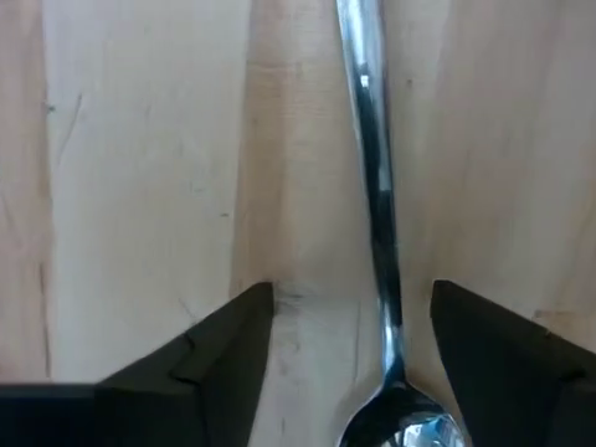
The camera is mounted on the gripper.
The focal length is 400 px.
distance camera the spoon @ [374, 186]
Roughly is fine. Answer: Maybe 98 millimetres.
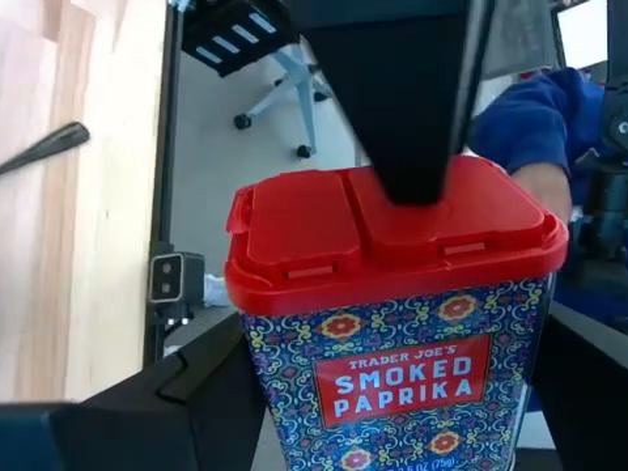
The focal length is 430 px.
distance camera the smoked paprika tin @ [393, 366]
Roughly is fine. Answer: Maybe 82 millimetres.
